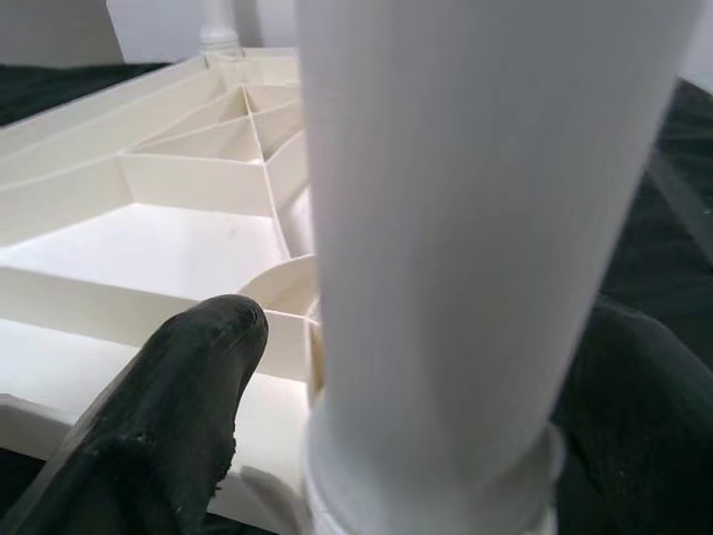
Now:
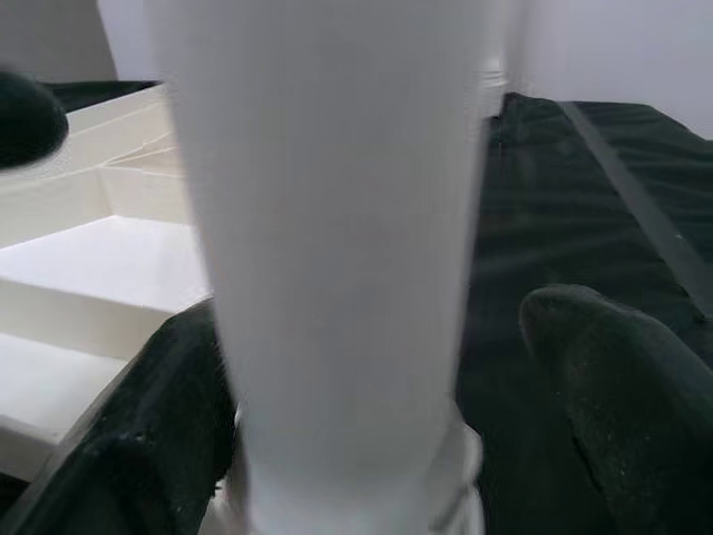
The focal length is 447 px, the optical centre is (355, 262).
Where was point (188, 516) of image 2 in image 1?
on the gripper
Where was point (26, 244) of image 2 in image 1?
[49, 236]
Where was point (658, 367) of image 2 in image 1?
on the gripper
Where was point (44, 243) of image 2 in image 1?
[67, 234]
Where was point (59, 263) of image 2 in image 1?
[85, 255]
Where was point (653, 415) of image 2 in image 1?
on the gripper
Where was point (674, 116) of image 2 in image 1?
out of view
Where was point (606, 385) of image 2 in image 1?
on the gripper
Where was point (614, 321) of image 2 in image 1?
on the gripper
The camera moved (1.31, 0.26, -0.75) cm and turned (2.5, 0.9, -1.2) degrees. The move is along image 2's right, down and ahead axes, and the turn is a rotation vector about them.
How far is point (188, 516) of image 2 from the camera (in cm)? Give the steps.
Same point in image 1: it moves with the camera, so can't triangulate
Depth by eye ≈ 6.3 cm
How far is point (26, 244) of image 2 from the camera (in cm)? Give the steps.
Same point in image 1: (49, 236)
Lens distortion: small
Without the rotation = (49, 236) rotated by (-2.5, -0.9, 1.2) degrees = (40, 249)
Parallax in x = 40 - 26 = 14 px
Pixels from centre = 40 - 355 = -315 px
Depth = (focal length × move right - pixels from centre × move ahead) / parallax = (447 × 1.31 - (-315) × (-0.75)) / 14 = (585.57 - 236.25) / 14 = 349.32 / 14 = 25.0 cm
